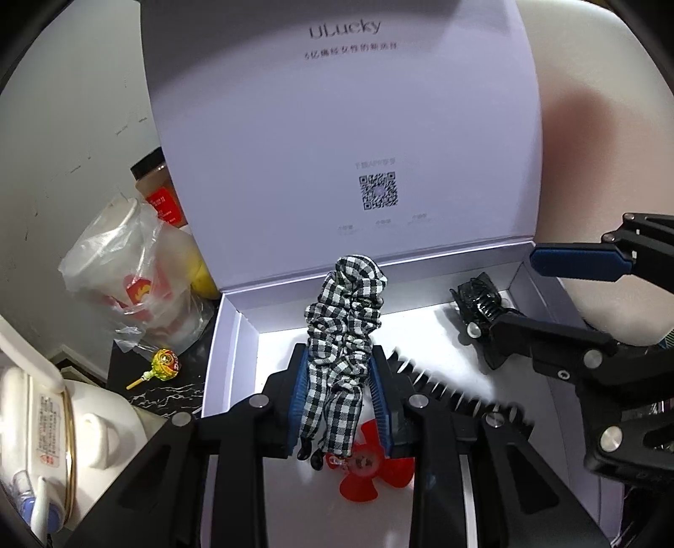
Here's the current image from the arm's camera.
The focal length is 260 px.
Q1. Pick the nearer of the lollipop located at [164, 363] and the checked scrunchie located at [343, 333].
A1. The checked scrunchie is the nearer one.

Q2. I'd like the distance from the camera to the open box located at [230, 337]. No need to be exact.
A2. That's 16cm.

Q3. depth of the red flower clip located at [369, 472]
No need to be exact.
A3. Around 11cm.

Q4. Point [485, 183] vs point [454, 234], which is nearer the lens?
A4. That's point [485, 183].

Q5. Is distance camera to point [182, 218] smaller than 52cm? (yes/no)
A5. Yes

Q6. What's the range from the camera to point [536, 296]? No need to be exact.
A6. That's 14cm.

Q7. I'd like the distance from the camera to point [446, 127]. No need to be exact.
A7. It's roughly 10cm from the lens.

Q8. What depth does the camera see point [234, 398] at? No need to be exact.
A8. 14cm, roughly.

